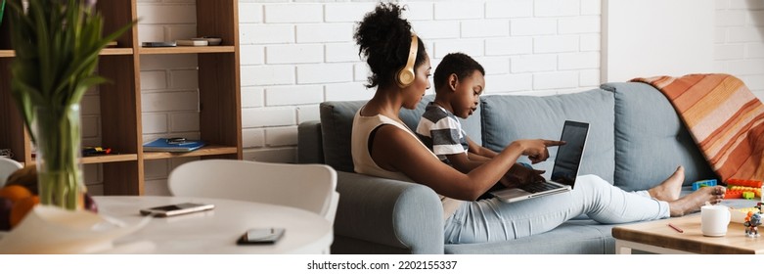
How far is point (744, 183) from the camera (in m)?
3.838
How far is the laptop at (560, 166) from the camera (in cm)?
313.5
